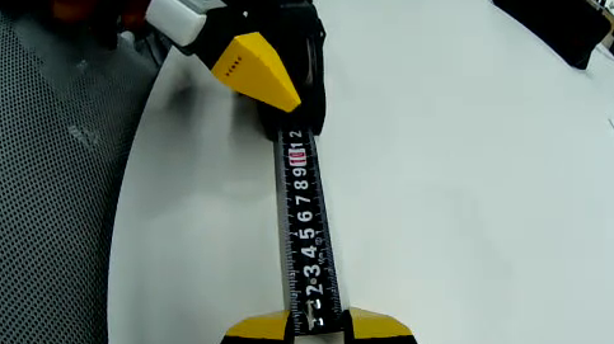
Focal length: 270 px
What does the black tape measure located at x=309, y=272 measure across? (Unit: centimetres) 2.3cm.
